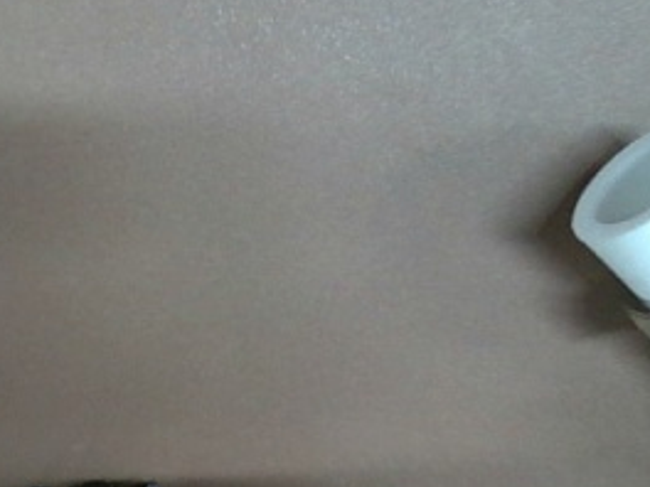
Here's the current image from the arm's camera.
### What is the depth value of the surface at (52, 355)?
I'd estimate 211 mm.

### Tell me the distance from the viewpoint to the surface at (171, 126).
The depth is 209 mm.

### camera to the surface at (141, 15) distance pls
Close to 204 mm.

